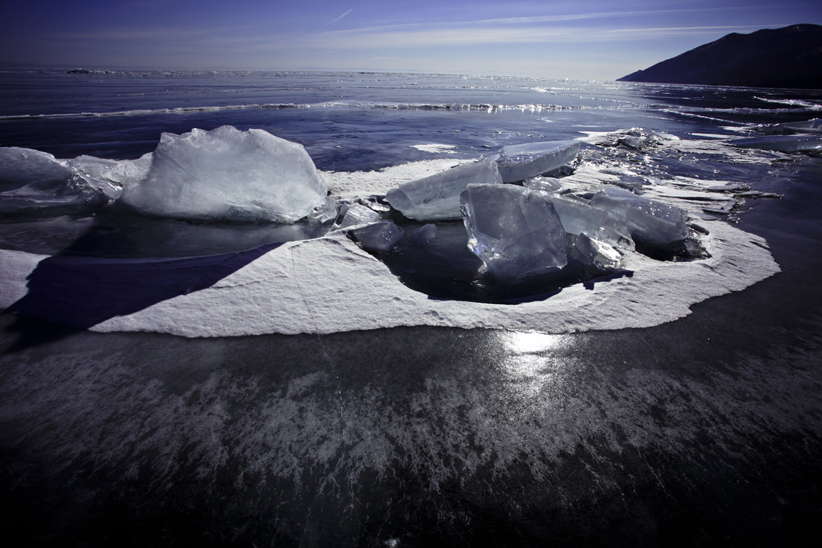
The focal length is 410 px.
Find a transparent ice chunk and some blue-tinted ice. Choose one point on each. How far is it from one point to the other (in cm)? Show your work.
Transparent ice chunk: at (229, 178), depth ≈ 216.7 cm
Blue-tinted ice: at (513, 231), depth ≈ 178.0 cm
Gap in the image plane ≈ 142.7 cm
Depth gap = 216.7 - 178.0 = 38.7 cm
Straight-line distance = √(gap in the image plane² + depth gap²) = √(142.7² + 38.7²) = 147.9 cm
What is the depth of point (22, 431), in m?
1.049
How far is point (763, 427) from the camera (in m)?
1.097
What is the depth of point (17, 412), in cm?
109.1
